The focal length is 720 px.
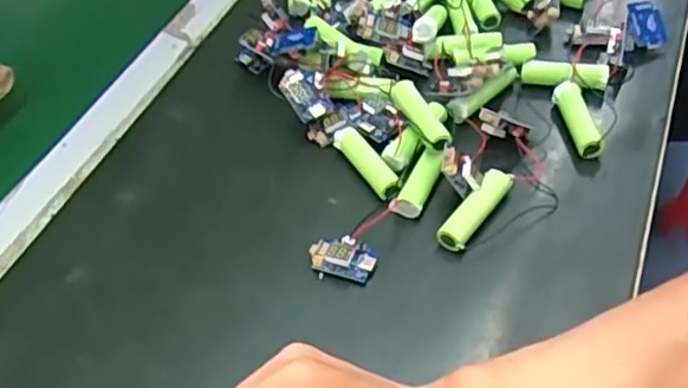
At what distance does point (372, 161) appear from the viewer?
39.7 centimetres

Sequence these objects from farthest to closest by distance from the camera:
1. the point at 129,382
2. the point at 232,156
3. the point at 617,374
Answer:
the point at 232,156
the point at 129,382
the point at 617,374

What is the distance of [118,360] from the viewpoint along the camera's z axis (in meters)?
0.341

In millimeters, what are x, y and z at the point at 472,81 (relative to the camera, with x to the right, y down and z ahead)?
(72, -64, 409)

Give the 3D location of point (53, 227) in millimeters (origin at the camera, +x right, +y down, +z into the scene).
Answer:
(-162, 19, 403)

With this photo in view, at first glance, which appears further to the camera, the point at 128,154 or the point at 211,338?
the point at 128,154

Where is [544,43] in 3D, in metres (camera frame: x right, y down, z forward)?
(0.133, -0.100, 0.480)

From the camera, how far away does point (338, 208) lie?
38.7 centimetres

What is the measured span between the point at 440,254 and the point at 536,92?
5.46 inches

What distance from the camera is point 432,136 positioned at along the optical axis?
384 millimetres

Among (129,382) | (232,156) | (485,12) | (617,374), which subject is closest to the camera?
(617,374)

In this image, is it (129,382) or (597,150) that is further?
(597,150)

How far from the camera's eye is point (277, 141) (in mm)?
426

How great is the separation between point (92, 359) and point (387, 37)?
0.253 m

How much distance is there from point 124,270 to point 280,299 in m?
0.086

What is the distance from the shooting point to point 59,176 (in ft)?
1.390

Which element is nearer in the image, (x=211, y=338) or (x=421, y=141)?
(x=211, y=338)

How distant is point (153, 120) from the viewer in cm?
45.5

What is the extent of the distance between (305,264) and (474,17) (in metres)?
0.217

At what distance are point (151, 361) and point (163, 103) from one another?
187mm

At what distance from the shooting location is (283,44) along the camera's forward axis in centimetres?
44.6

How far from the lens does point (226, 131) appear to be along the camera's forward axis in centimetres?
43.7

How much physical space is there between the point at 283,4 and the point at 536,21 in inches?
6.83
